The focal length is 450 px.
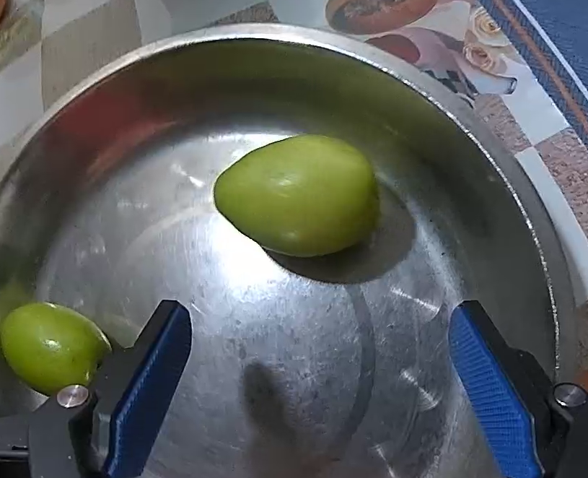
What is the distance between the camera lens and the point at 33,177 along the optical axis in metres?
0.17

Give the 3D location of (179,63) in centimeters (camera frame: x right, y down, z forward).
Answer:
(-4.6, -6.8, 16.1)

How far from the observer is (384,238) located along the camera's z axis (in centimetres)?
15.6

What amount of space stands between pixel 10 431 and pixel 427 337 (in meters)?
0.13

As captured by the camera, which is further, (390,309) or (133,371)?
(390,309)

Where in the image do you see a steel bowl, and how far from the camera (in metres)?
[246, 37], 0.150 metres

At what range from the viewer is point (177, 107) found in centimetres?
17.4

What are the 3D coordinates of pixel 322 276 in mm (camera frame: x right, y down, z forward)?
(10, 14, 159)

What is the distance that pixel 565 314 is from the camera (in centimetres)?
10.7

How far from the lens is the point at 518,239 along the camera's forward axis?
120mm

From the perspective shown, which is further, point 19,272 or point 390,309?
point 19,272

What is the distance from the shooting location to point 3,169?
16.3cm

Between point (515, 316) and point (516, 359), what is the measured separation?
43mm

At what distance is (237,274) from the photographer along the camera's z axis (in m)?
0.17

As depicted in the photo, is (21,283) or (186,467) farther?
(21,283)

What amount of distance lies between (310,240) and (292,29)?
7.6 cm

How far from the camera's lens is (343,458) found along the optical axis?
0.14 metres

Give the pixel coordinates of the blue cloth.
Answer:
(571, 0)

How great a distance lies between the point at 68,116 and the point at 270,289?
11.1cm
